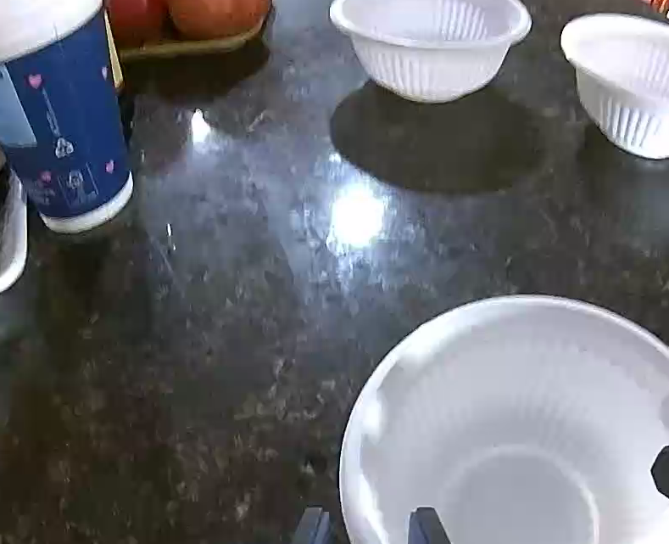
40 cm — is the point at (486, 506) closer than that to the camera? Write 1 for yes and 0 for no.
1

What's the spatial distance between the point at (54, 228) and the point at (420, 467)? (in centimetres)
About 26 cm

checking depth order, the point at (54, 228) or the point at (404, 426) nearer the camera?
The point at (404, 426)

